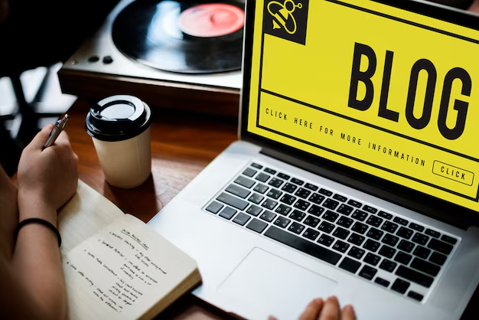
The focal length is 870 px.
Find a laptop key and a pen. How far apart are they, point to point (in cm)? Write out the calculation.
Laptop key: pixel (303, 245), depth ~ 97.2 cm
Pen: pixel (56, 131), depth ~ 103.5 cm
Gap in the image plane ~ 31.6 cm
Depth gap = 103.5 - 97.2 = 6.3 cm
Straight-line distance = sqrt(gap in the image plane**2 + depth gap**2) = sqrt(31.6**2 + 6.3**2) = 32.2 cm
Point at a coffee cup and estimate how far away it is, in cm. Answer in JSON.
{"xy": [122, 139], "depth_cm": 100.9}
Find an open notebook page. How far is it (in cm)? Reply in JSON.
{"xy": [85, 216], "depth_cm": 101.0}
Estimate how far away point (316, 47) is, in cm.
98.8
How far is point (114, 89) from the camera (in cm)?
117.5
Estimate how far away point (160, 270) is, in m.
0.94
